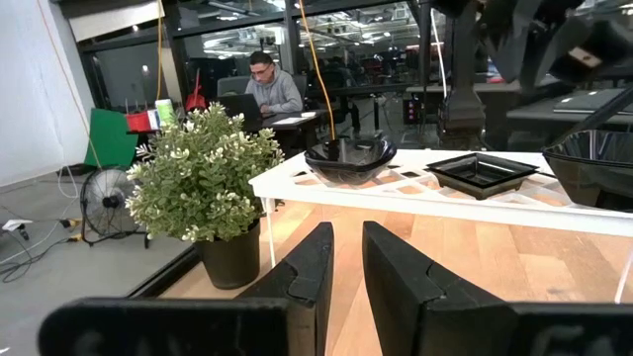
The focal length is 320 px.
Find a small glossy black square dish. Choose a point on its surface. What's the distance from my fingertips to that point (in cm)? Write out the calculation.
Where the fingertips would meet: at (349, 237), depth: about 11.0 cm
Small glossy black square dish: at (482, 174), depth: about 26.3 cm
Ahead = object depth - fingertip depth = 26.3 - 11.0 = 15.3 cm
Right of the fingertips: about 12.4 cm
Down from the fingertips: about -2.5 cm
Total distance = sqrt(ahead^2 + right^2 + down^2) = sqrt(15.3^2 + 12.4^2 + (-2.5)^2) = 19.9 cm
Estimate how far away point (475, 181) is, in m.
0.25
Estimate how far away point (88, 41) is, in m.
4.11
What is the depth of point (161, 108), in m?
2.61
